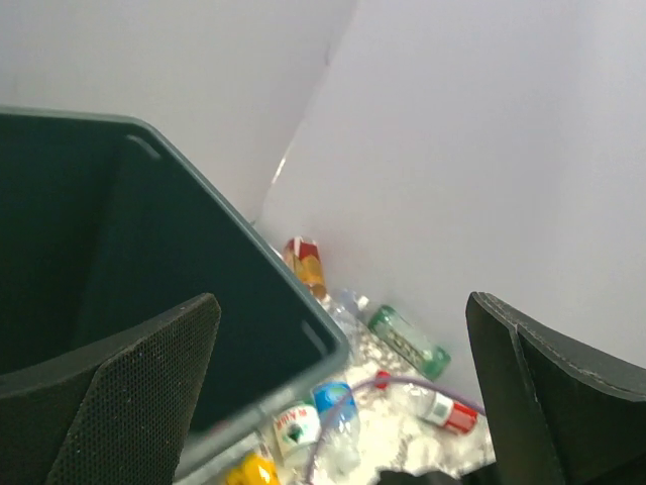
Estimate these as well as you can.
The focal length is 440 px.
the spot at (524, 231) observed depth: 0.743 m
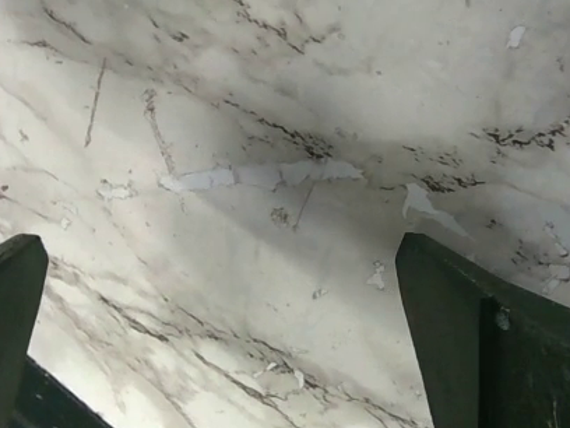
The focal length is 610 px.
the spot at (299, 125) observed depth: 0.151 m
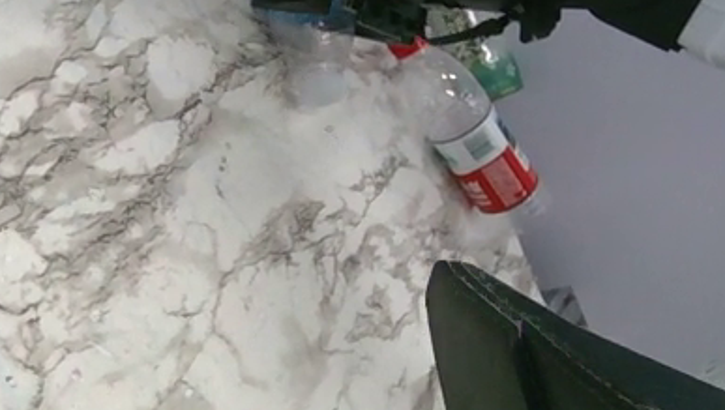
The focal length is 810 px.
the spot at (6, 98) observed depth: 0.401 m
